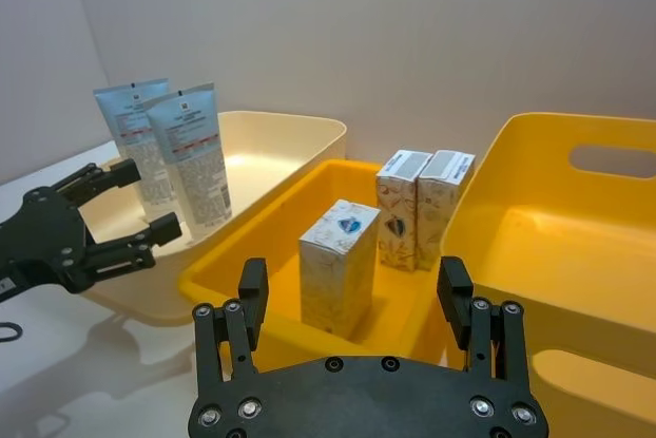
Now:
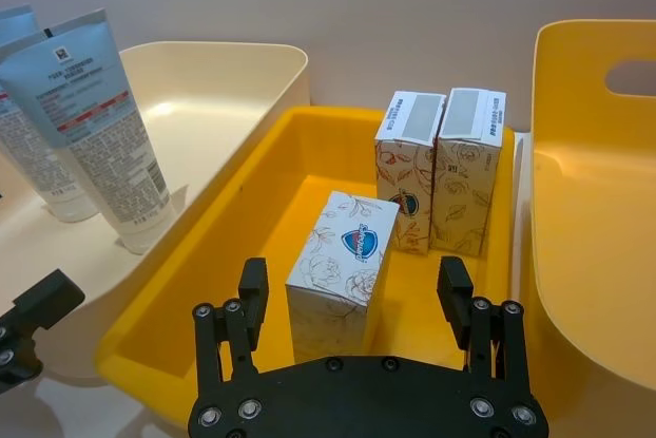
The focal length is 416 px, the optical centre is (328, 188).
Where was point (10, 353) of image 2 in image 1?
[145, 246]
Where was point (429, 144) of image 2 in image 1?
[411, 180]
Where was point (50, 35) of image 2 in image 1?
[180, 94]
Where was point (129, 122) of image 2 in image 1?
[215, 154]
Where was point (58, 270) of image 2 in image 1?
[173, 213]
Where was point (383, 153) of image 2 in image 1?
[380, 186]
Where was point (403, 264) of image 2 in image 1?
[394, 276]
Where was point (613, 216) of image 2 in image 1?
[569, 262]
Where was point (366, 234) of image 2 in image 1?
[354, 222]
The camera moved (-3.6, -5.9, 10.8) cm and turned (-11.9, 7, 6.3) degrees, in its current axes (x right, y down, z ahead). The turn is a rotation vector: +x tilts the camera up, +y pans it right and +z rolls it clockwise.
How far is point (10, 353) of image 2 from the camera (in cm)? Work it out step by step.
Match in image 1: (145, 246)
Lens distortion: small
Corrected for the turn = (145, 246) rotated by (11.9, -7, -6.3) degrees = (87, 184)
Disparity in y = 184 - 353 = -169 px
Pixels from centre = 184 - 188 = -4 px
Depth = (focal length * move down - pixels from centre * move ahead) / disparity = (416 * (-5.9) - (-4) * 10.8) / (-169) = (-2454.4 - (-43.2)) / (-169) = -2411.2 / (-169) = 14.3 cm
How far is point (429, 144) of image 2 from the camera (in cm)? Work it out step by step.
Match in image 1: (411, 180)
Lens distortion: small
Corrected for the turn = (411, 180) rotated by (11.9, -7, -6.3) degrees = (354, 86)
Disparity in x = 354 - 429 = -75 px
Pixels from centre = 354 - 328 = 26 px
Depth = (focal length * move right - pixels from centre * move ahead) / disparity = (416 * (-3.6) - 26 * 10.8) / (-75) = (-1497.6 - 280.8) / (-75) = -1778.4 / (-75) = 23.7 cm
